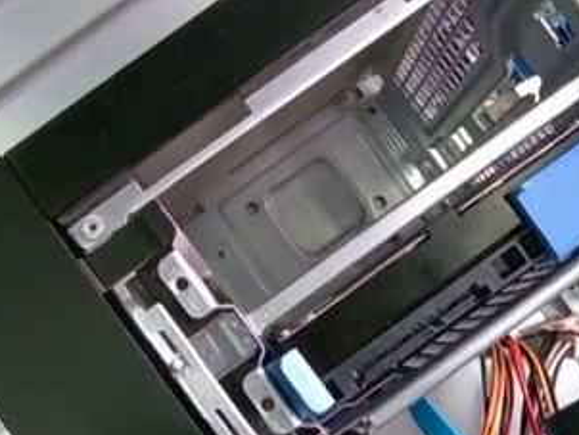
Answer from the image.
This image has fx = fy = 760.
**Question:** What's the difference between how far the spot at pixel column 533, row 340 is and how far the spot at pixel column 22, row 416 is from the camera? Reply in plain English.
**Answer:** I'd say 163 millimetres.

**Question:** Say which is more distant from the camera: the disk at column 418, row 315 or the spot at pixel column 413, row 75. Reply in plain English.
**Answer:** Looks like the spot at pixel column 413, row 75.

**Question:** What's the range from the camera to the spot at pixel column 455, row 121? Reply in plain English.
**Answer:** Depth: 300 millimetres.

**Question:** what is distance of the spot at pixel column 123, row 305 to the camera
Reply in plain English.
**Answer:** I'd say 173 millimetres.

